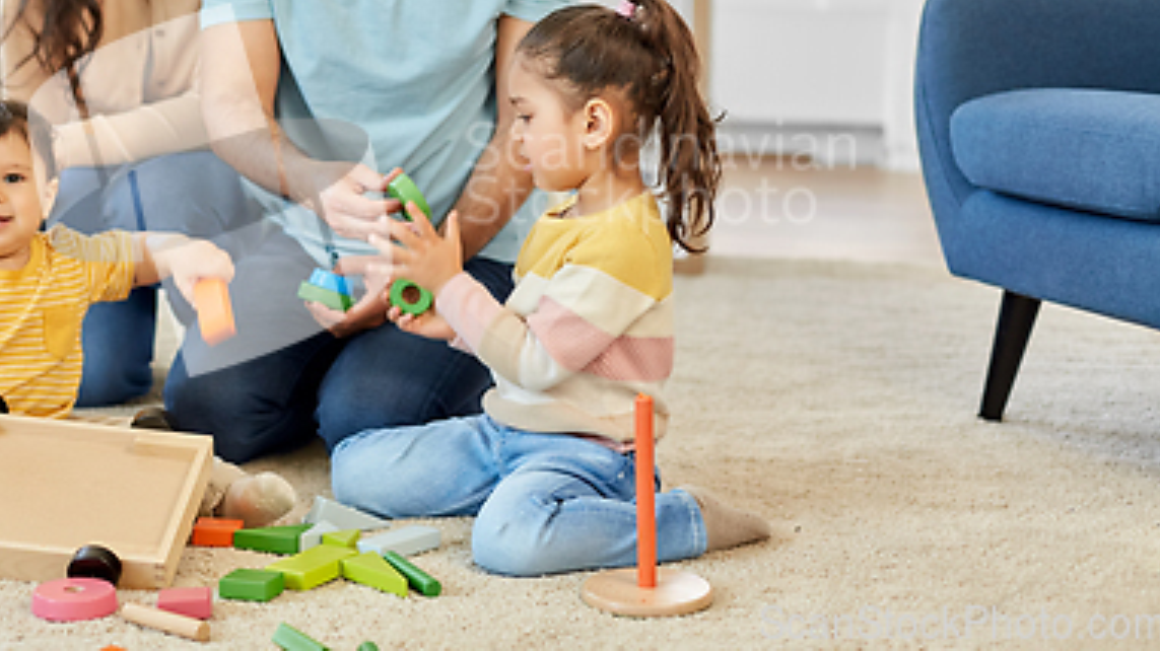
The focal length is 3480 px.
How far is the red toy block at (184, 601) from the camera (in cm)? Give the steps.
Endpoints: (155, 604), (213, 604)
True span: about 5.1 cm
Apparent span = 213 - 155 = 58 px
Distance = focal length * true span / apparent span = 3480 * 5.1 / 58 = 306.0 cm
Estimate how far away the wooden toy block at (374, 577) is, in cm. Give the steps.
Endpoints: (340, 562), (407, 584)
True span: about 6.6 cm
Apparent span = sqrt((407 - 340)^2 + (584 - 562)^2) = 71 px
Distance = focal length * true span / apparent span = 3480 * 6.6 / 71 = 323.5 cm
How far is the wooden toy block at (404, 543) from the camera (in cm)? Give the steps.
Endpoints: (359, 550), (440, 533)
True span: about 7.9 cm
Apparent span = sqrt((440 - 359)^2 + (550 - 533)^2) = 83 px
Distance = focal length * true span / apparent span = 3480 * 7.9 / 83 = 331.2 cm
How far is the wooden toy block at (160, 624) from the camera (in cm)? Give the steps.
Endpoints: (120, 610), (210, 633)
True span: about 8.2 cm
Apparent span = sqrt((210 - 120)^2 + (633 - 610)^2) = 93 px
Distance = focal length * true span / apparent span = 3480 * 8.2 / 93 = 306.8 cm
